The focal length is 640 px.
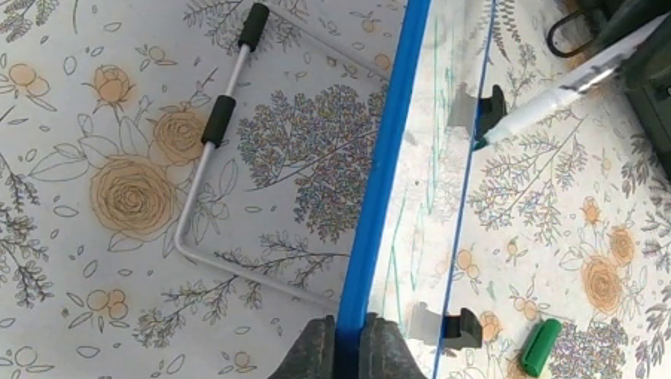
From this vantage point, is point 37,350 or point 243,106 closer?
point 37,350

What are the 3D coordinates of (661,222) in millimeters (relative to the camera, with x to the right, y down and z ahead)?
(264, 27, 504)

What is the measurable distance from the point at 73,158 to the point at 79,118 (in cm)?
2.0

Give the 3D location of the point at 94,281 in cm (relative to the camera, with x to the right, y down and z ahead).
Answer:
(-10.7, 4.2, 28.6)

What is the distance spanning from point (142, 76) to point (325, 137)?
0.335 feet

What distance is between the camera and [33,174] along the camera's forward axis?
28.8cm

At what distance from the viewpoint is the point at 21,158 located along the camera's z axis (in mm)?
287

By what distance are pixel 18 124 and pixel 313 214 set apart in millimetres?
147

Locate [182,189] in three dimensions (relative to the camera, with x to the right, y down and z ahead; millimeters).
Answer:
(-75, 1, 319)

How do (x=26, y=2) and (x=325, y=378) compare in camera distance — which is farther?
(x=26, y=2)

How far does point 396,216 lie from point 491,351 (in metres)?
0.257

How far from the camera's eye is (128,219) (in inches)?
11.87

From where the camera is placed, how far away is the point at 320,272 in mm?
341

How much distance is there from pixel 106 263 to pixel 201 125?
0.086 m

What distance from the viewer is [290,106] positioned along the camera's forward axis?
36.3cm

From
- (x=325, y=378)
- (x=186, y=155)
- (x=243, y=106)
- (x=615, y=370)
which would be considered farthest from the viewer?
(x=615, y=370)

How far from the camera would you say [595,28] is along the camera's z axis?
0.506m

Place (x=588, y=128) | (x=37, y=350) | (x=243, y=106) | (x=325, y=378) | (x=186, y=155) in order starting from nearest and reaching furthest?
1. (x=325, y=378)
2. (x=37, y=350)
3. (x=186, y=155)
4. (x=243, y=106)
5. (x=588, y=128)

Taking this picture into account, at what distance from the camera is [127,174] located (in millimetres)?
308

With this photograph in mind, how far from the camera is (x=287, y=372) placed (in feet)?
0.341

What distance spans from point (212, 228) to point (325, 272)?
65mm

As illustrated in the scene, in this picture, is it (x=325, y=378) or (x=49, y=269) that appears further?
(x=49, y=269)

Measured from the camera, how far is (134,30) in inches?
13.05
